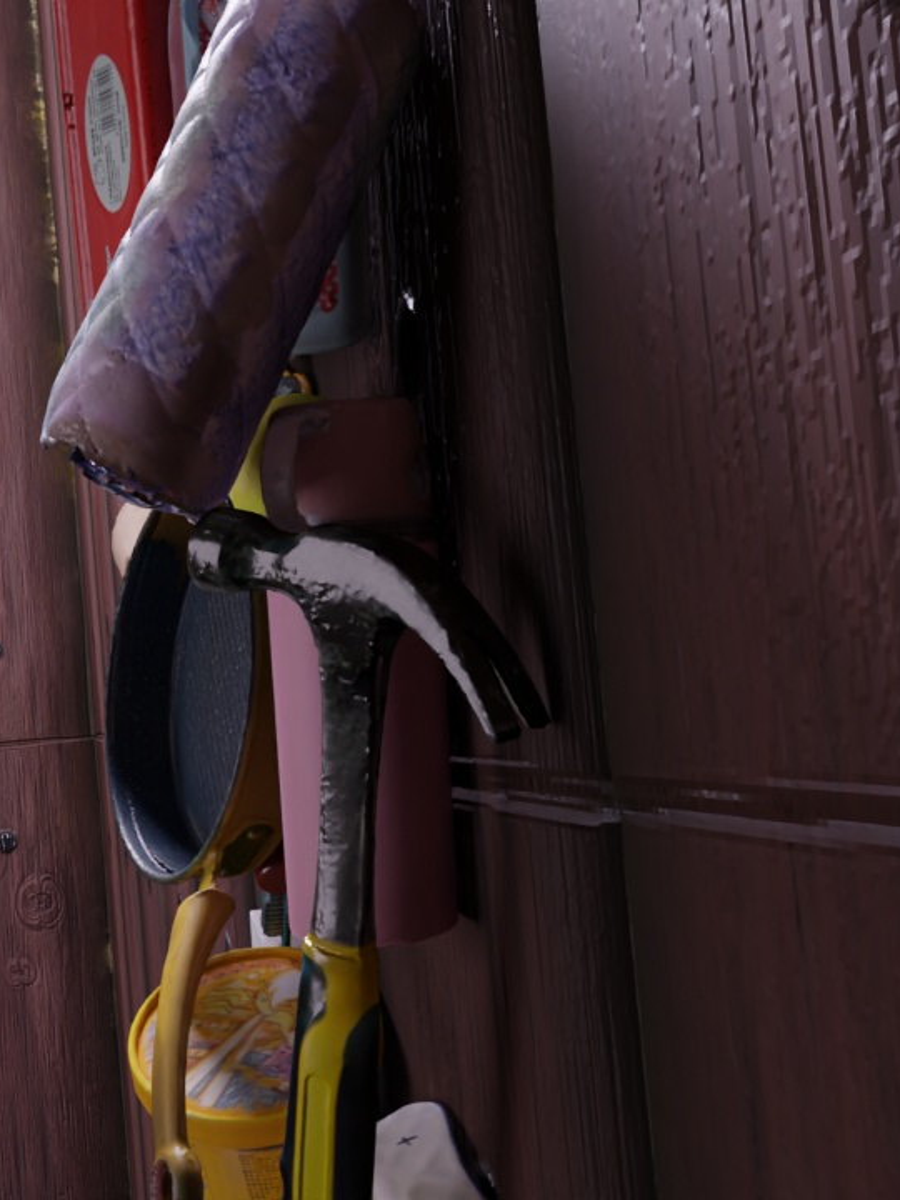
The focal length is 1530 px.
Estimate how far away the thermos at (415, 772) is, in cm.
56.4
